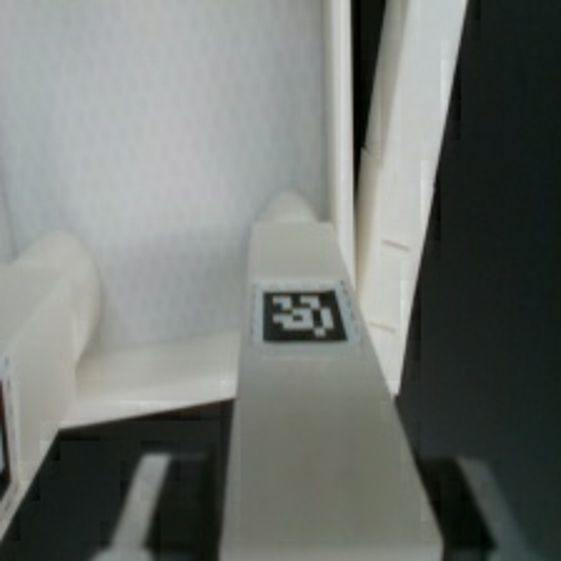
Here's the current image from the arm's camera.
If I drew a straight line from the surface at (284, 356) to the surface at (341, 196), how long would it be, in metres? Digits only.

0.070

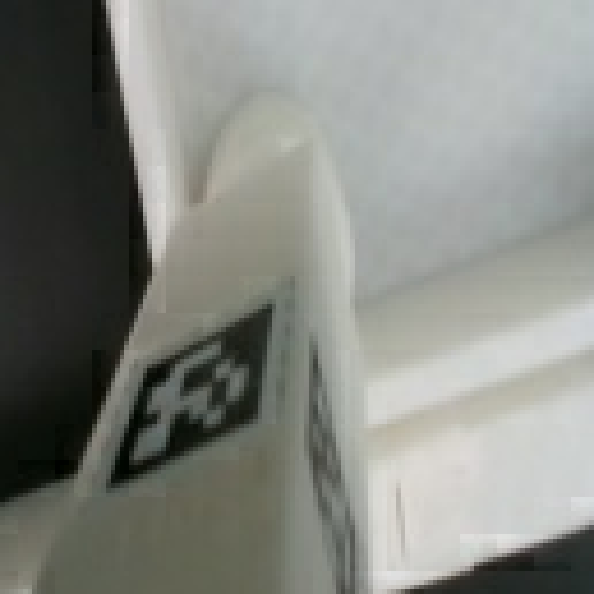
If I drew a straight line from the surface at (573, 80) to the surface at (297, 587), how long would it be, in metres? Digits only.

0.134

